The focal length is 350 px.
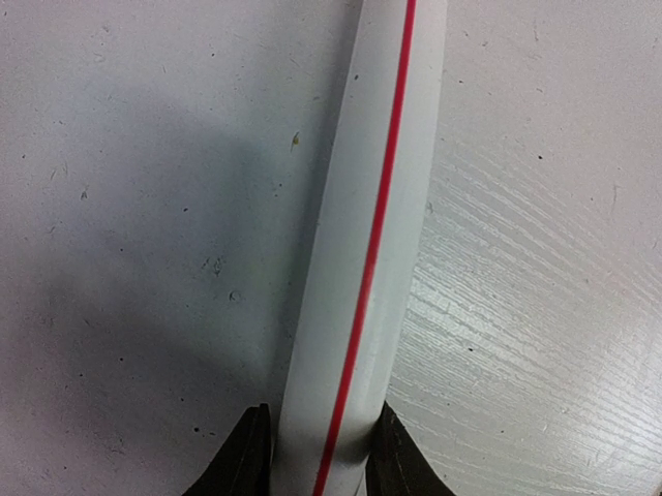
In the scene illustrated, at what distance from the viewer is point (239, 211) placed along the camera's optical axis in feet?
0.321

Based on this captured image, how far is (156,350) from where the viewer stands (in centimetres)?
9.6

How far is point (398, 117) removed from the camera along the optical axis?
3.58 inches

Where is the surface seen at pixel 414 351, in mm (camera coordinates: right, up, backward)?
(27, -32, -96)

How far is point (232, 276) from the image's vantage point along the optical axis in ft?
0.318

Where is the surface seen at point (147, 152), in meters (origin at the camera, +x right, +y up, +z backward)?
(-0.055, 0.028, -0.099)

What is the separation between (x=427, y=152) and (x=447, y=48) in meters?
0.042

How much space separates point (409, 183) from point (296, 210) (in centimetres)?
3.2

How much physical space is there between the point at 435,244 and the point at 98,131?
115 mm

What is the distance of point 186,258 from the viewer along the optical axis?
0.319 feet

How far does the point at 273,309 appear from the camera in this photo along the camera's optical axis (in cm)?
9.7

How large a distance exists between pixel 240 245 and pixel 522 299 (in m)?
0.087

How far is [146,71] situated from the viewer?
0.327 ft

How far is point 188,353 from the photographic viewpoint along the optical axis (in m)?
0.096

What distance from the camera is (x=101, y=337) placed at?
96mm

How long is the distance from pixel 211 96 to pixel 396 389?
10.4cm

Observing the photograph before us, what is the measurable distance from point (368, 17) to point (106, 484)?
190 mm

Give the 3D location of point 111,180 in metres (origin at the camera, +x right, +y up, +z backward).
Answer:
(-0.068, 0.020, -0.098)
